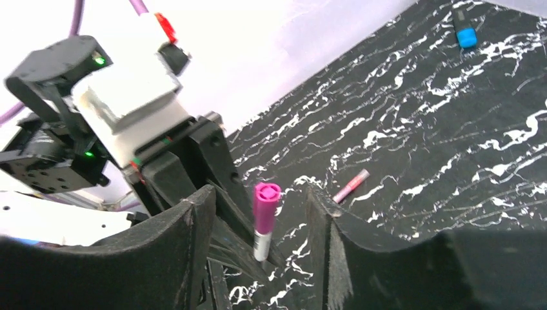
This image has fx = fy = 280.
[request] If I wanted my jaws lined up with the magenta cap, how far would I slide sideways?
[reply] 0.4 centimetres right.
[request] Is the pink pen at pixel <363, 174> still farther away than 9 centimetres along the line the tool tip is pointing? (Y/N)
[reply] Y.
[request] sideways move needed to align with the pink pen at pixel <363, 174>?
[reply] 15.9 centimetres right.
